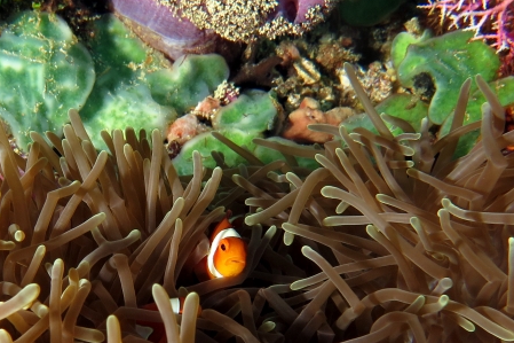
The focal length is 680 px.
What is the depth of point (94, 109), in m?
0.448
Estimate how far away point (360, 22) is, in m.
0.490
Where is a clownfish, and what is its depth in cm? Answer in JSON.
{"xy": [206, 269], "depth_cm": 33.1}
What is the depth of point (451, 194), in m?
0.331
